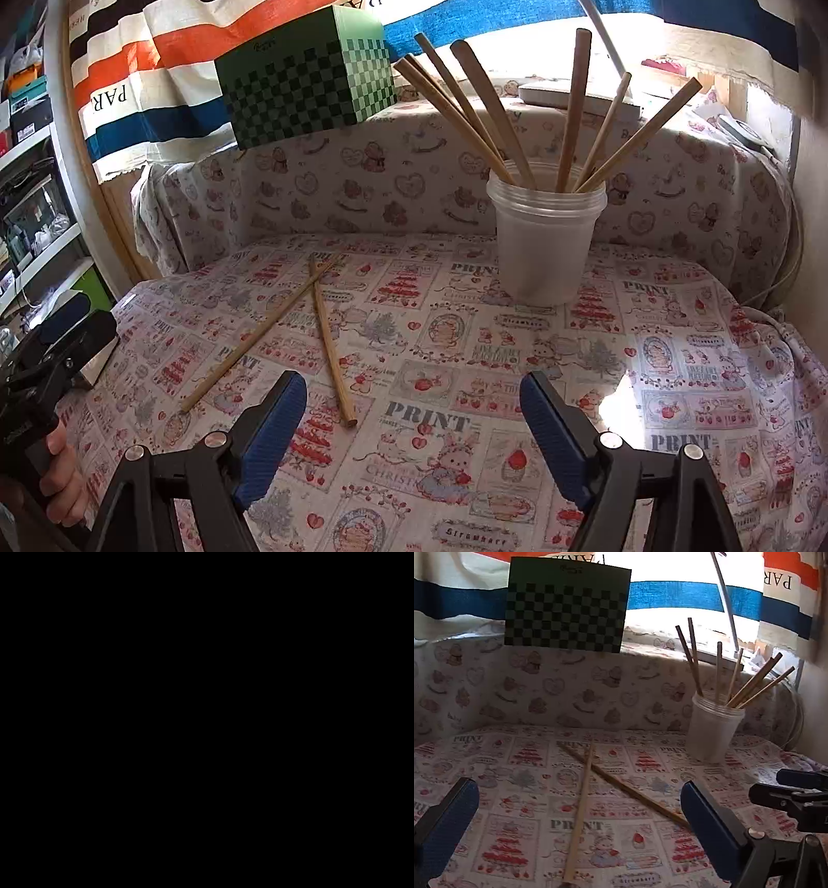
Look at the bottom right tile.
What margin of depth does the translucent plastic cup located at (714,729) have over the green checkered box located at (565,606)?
Roughly 6.6 cm.

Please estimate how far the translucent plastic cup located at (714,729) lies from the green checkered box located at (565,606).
Roughly 29.1 cm.

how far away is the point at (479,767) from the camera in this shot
The camera is 26.5 cm from the point at (479,767).

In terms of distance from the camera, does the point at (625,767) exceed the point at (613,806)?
Yes

